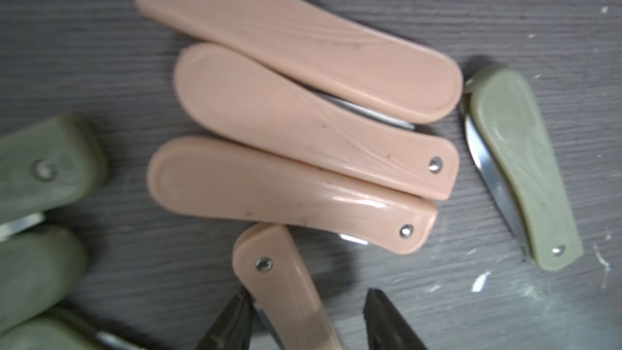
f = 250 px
How would you describe where the peach knife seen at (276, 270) is, relative to the fingers, on all three gripper axes?
left 0.009 meters, up 0.021 meters, back 0.003 meters
